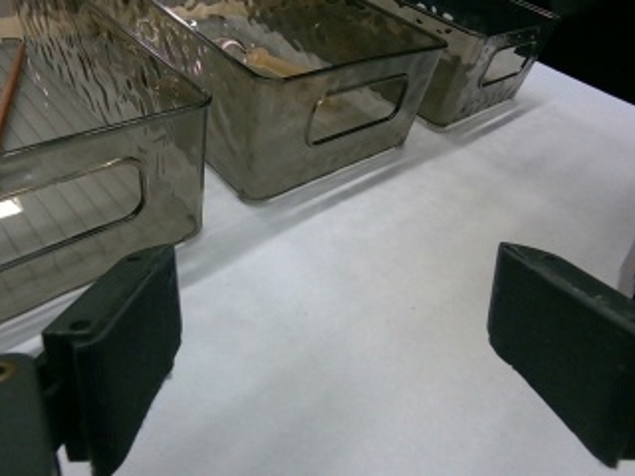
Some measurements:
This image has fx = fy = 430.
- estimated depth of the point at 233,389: 169 millimetres
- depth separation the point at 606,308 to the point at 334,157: 202 millimetres
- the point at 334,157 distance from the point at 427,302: 107 millimetres
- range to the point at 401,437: 170 millimetres
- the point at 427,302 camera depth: 223 millimetres
